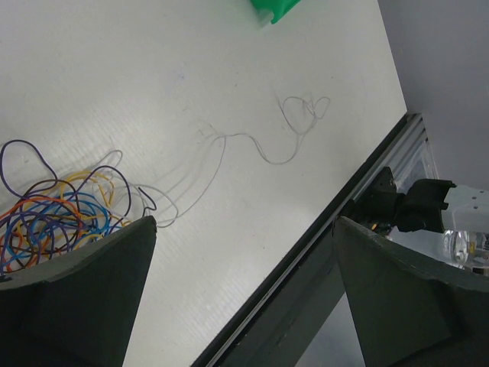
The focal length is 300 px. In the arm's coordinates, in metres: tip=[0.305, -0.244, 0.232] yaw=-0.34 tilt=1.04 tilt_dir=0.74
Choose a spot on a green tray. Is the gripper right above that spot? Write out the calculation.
Green tray: at (279, 11)
Where the gripper would land: (118, 201)
Gap right in the image ≈ 0.192 m
Gap up in the image ≈ 0.244 m
Image right, in the arm's axes = (cos(yaw), sin(yaw)) = (cos(-0.34), sin(-0.34)) = (0.943, -0.333)
Image up, in the arm's axes = (-sin(yaw), cos(yaw)) = (0.333, 0.943)
Move = gap right × image right + gap up × image up = 0.192 × (0.943, -0.333) + 0.244 × (0.333, 0.943) = (0.262, 0.166) m
Target = tip + move = (0.305, -0.244) + (0.262, 0.166) = (0.567, -0.078) m
Distance to move = √(0.262² + 0.166²) = 0.310 m
Lined up (within 0.02 m)? 0.310 ≥ 0.02, so no
